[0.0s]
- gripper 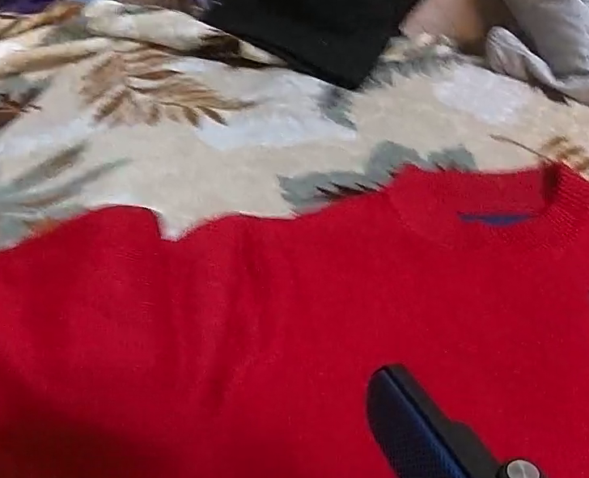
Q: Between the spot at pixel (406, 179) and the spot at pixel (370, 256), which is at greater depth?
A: the spot at pixel (406, 179)
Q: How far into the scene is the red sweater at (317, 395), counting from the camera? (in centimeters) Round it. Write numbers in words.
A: nineteen centimetres
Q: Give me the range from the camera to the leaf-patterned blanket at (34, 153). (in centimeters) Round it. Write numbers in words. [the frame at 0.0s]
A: thirty-three centimetres
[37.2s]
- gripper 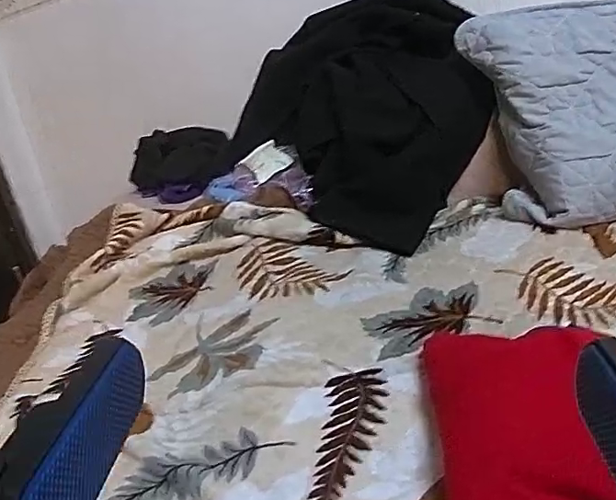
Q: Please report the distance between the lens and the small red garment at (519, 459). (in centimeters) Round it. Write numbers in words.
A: thirty-nine centimetres
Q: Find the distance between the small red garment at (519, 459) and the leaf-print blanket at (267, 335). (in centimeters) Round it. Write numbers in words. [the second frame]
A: thirty-five centimetres
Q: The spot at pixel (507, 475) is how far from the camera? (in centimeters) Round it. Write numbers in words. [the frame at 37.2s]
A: thirty-eight centimetres
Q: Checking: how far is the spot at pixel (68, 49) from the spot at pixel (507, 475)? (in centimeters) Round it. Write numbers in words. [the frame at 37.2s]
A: one hundred twenty-five centimetres
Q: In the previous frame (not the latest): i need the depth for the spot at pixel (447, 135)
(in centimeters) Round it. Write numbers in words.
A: thirty-eight centimetres
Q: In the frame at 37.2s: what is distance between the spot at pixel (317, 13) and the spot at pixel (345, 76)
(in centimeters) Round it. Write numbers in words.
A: twenty centimetres
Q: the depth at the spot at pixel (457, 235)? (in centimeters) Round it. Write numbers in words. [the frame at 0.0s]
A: twenty-eight centimetres
